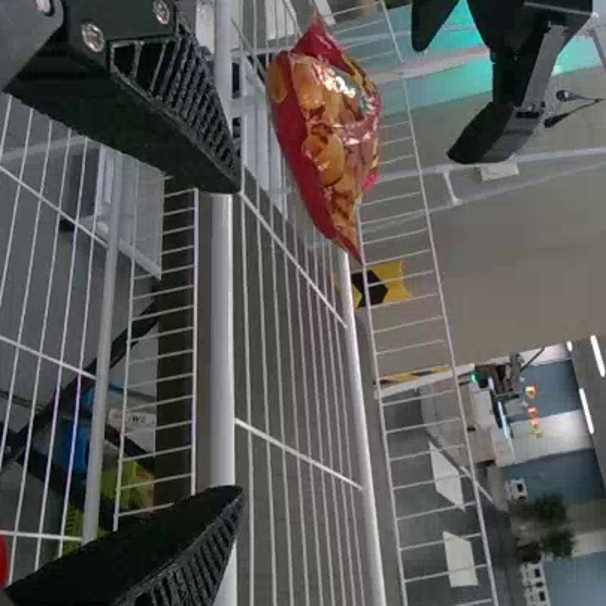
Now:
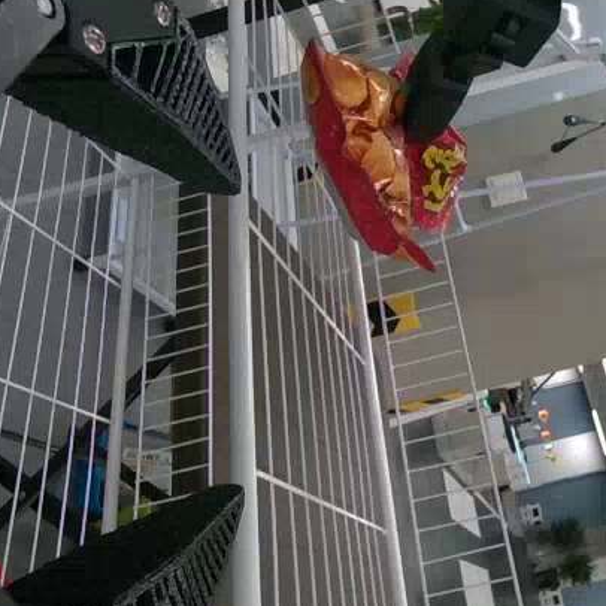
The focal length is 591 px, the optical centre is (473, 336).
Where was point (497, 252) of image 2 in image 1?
[489, 228]
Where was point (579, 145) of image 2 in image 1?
[572, 121]
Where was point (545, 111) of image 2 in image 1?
hidden
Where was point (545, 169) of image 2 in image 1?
[537, 144]
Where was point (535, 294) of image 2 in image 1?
[524, 272]
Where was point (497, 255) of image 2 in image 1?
[488, 231]
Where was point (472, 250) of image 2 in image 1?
[464, 223]
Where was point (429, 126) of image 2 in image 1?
moved
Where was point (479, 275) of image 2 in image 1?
[470, 250]
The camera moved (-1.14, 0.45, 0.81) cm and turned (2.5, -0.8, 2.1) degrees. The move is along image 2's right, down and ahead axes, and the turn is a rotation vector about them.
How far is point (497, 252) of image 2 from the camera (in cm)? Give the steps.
Match in image 1: (489, 228)
Lens distortion: small
With the camera's turn undone = (489, 228) rotated by (-2.5, 0.8, -2.1) degrees = (494, 254)
Parallax in x = 494 - 497 = -3 px, too small to triangulate
Depth ≈ 183.5 cm
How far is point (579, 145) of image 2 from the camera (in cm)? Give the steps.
Match in image 1: (572, 121)
Lens distortion: small
With the camera's turn undone = (572, 121) rotated by (-2.5, 0.8, -2.1) degrees = (572, 146)
Parallax in x = 572 - 579 = -7 px, too small to triangulate
Depth ≈ 195.7 cm
